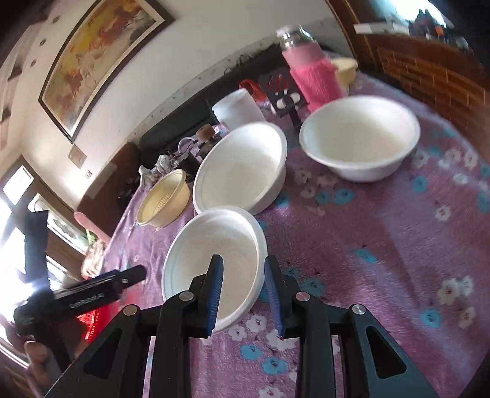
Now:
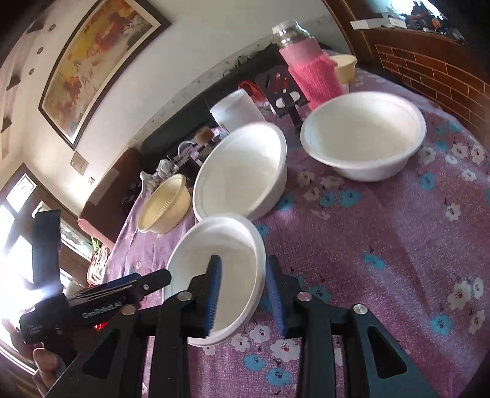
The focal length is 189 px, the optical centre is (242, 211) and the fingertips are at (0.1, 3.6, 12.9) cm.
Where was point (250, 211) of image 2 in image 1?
[250, 207]
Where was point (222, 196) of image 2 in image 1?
[222, 192]
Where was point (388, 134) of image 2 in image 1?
[384, 137]
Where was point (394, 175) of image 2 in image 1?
[387, 176]
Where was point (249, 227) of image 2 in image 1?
[249, 220]
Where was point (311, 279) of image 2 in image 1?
[306, 271]
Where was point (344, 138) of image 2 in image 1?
[341, 140]
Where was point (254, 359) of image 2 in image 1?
[251, 349]
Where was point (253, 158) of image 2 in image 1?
[253, 156]
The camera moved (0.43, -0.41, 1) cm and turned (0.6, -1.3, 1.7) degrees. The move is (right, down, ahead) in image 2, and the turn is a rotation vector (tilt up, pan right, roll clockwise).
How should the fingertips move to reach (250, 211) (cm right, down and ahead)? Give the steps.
Match in image 1: (250, 207)
Lens distortion: small
Corrected for the turn = (250, 207) rotated by (-0.6, 1.3, -1.7) degrees = (254, 209)
Shift in x = 254 − 250 = 4 px, too small to triangulate
Depth ≈ 18.9 cm
Right of the camera = (x − centre x) × depth / focal length = (250 − 242) × 18.9 / 189 = 0.8 cm
Down from the camera = (y − centre y) × depth / focal length = (211 − 211) × 18.9 / 189 = 0.0 cm
From the fingertips = (right, down, depth) − fingertips = (0.8, 0.0, 18.9) − (0.1, 3.6, 12.9) = (0.7, -3.6, 6.0) cm
If I closed now, would that point be between the fingertips? no
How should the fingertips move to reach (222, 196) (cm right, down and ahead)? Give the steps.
Match in image 1: (222, 192)
Lens distortion: small
Corrected for the turn = (222, 192) rotated by (-0.6, 1.3, -1.7) degrees = (226, 195)
Shift in x = 226 − 222 = 4 px, too small to triangulate
Depth ≈ 27.6 cm
Right of the camera = (x − centre x) × depth / focal length = (222 − 242) × 27.6 / 189 = -2.9 cm
Down from the camera = (y − centre y) × depth / focal length = (196 − 211) × 27.6 / 189 = -2.2 cm
From the fingertips = (right, down, depth) − fingertips = (-2.9, -2.2, 27.6) − (0.1, 3.6, 12.9) = (-3.0, -5.8, 14.7) cm
If I closed now, would that point be between the fingertips? no
